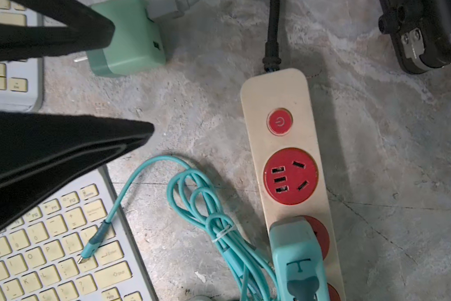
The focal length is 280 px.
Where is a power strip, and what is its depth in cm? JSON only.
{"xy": [275, 94], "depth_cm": 18.7}
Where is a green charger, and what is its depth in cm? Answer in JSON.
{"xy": [133, 53], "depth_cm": 18.6}
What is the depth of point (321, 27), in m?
0.210
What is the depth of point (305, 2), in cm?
20.8
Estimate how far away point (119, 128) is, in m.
0.106
